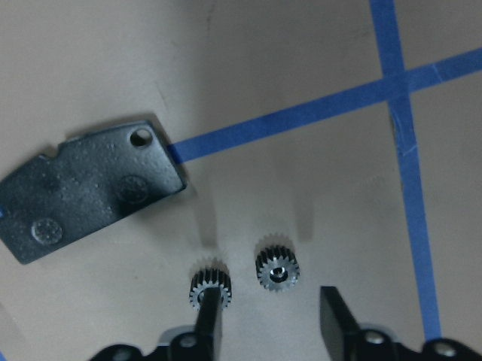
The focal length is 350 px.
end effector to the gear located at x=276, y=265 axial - 0.7 in
